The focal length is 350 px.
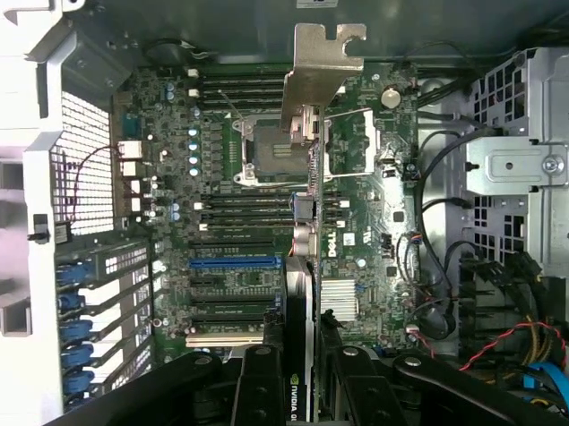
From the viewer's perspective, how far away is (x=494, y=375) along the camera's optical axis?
0.29 meters

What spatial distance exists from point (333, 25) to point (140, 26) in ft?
0.52

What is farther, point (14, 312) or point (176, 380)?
point (14, 312)

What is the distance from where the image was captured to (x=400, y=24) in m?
0.29

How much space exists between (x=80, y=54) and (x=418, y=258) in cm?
35.2

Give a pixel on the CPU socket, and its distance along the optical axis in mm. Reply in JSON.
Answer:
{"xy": [258, 146], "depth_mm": 368}

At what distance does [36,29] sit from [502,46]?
387 millimetres

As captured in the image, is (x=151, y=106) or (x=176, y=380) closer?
(x=176, y=380)

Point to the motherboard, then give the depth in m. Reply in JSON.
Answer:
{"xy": [222, 176], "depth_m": 0.369}

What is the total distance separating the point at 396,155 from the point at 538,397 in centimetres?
24.1

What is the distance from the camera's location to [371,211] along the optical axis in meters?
0.37

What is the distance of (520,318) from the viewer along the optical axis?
0.981 feet

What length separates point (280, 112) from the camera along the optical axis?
1.208 feet

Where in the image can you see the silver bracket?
(316, 74)

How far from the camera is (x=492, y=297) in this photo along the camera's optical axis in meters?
0.30

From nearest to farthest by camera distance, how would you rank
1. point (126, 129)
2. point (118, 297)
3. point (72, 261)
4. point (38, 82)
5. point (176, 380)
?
point (176, 380), point (38, 82), point (72, 261), point (118, 297), point (126, 129)

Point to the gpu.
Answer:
(304,268)

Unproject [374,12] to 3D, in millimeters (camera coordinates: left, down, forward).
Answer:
(-69, -155, 271)

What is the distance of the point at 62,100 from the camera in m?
0.24

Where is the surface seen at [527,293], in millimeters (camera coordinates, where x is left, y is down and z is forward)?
(-202, 68, 290)

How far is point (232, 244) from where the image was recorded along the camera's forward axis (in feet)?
1.22
